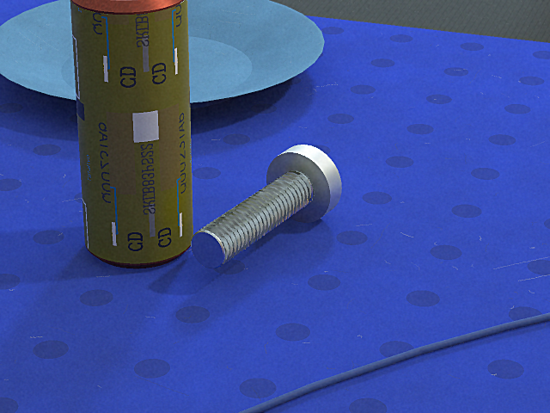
[request] What's the length of the vector from the spot at pixel (198, 157) to the bolt at pixel (284, 197)?
a) 196 mm
b) 337 mm
c) 115 mm
[reply] c
[request] What's the length of the vector from the spot at pixel (99, 136) to the spot at pixel (90, 108)?
[reply] 13 mm
[request] What's the length of the vector from the spot at pixel (154, 110) to the spot at pixel (197, 42)?
a) 612 mm
b) 1205 mm
c) 311 mm
[reply] c
[request] What's the length of the vector from the spot at pixel (167, 237) to the spot at pixel (88, 40)?
a) 177 mm
b) 60 mm
c) 304 mm
d) 103 mm
[reply] d
